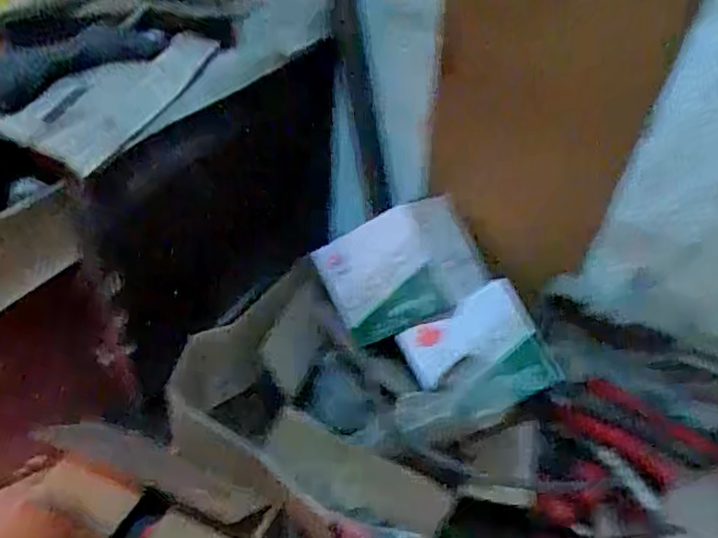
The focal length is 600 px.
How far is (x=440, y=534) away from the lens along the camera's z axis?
1067 mm

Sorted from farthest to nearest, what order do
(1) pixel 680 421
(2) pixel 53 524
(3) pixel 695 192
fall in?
1. (1) pixel 680 421
2. (3) pixel 695 192
3. (2) pixel 53 524

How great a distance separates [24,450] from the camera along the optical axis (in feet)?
2.90

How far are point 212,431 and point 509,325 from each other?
53.5 centimetres

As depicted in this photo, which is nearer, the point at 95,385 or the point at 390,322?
the point at 95,385

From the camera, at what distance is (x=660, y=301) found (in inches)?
47.84

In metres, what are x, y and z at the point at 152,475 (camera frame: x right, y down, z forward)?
(-0.310, 0.313, 0.928)

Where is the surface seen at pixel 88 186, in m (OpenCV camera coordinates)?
(-0.332, -0.102, 0.763)

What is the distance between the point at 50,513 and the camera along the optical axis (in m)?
0.90

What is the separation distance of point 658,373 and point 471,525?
1.600ft

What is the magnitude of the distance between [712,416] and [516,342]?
464 millimetres

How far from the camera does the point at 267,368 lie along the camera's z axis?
1.07 m

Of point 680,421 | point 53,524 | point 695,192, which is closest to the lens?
point 53,524

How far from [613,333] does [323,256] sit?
2.009 ft

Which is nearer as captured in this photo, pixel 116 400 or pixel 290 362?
pixel 116 400

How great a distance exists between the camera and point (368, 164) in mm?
1146

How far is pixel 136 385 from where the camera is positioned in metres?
0.92

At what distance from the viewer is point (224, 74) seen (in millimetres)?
843

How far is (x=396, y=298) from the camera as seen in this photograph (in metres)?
1.09

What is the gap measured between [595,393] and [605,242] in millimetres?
316

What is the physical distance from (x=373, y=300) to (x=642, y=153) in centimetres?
55.3

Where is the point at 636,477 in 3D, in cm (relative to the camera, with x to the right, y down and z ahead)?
(54.4, 40.9, 113.2)

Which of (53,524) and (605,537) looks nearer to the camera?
(53,524)
